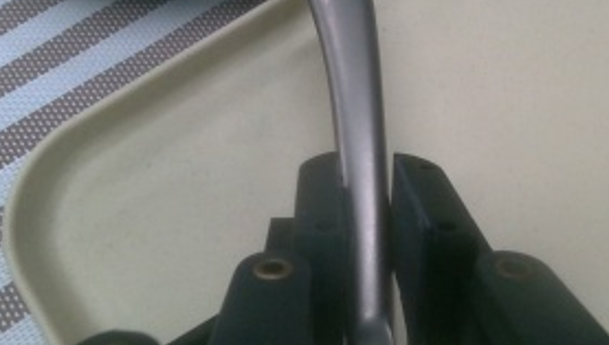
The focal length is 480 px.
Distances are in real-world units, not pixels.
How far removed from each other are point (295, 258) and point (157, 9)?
133 millimetres

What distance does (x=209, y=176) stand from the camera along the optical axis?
0.498 ft

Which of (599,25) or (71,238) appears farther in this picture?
(599,25)

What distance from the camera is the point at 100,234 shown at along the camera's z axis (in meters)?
0.146

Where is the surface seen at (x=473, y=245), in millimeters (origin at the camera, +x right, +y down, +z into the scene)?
(26, 11, 73)

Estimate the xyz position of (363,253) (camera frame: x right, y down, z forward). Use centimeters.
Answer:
(1.1, 1.5, 9.1)

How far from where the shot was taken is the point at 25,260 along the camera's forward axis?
134 millimetres

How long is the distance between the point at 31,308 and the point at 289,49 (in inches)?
4.28

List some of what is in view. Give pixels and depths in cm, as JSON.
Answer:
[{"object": "metal utensil", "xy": [346, 42], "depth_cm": 9.8}, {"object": "beige tray", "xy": [570, 121], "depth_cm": 16.0}]

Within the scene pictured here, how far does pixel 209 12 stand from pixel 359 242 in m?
0.117

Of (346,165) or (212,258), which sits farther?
(212,258)

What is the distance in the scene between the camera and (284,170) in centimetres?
15.3

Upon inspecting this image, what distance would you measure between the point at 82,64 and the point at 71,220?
0.055 meters

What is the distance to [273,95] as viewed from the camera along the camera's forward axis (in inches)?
6.29

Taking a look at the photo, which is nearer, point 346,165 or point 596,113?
point 346,165

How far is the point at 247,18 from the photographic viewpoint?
0.507 feet

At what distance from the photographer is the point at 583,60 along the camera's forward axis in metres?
0.168

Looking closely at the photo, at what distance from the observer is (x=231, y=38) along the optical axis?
155 millimetres
